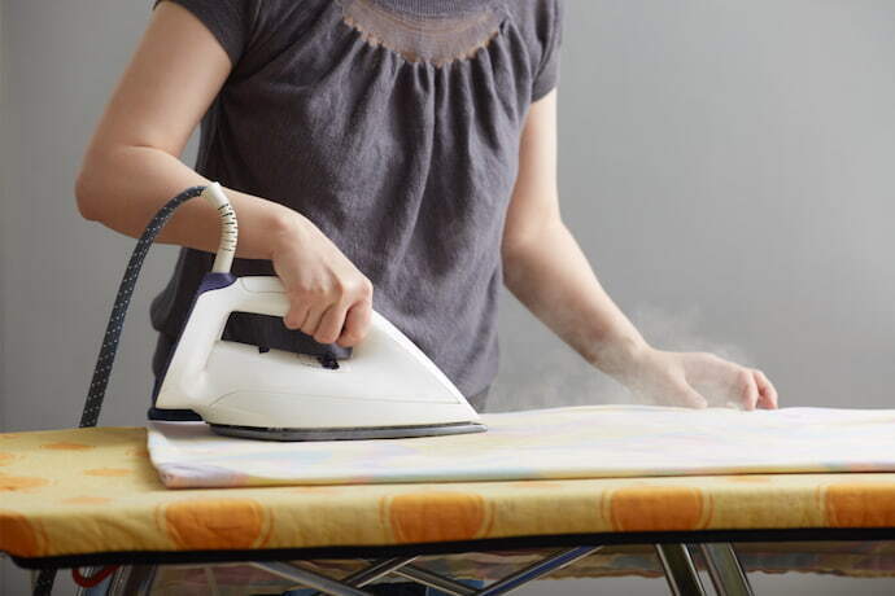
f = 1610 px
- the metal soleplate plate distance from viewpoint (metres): 1.29
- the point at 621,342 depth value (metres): 1.68
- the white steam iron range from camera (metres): 1.30
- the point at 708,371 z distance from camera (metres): 1.61
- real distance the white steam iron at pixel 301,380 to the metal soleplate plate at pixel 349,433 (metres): 0.06
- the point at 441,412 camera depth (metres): 1.33
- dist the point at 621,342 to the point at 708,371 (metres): 0.11
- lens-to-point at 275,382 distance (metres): 1.29
